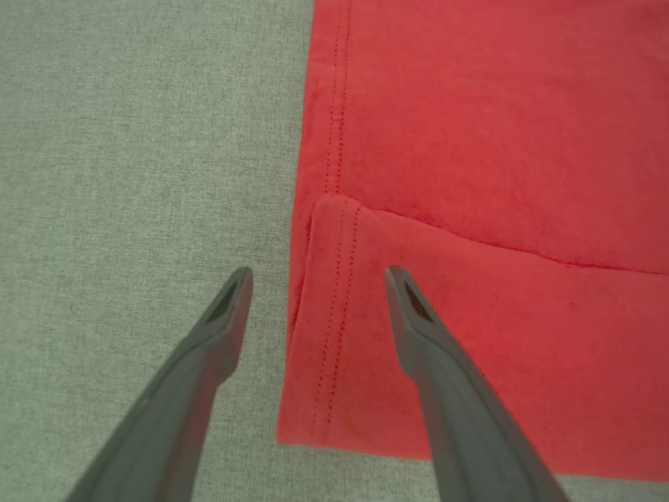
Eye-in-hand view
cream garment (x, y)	not in frame
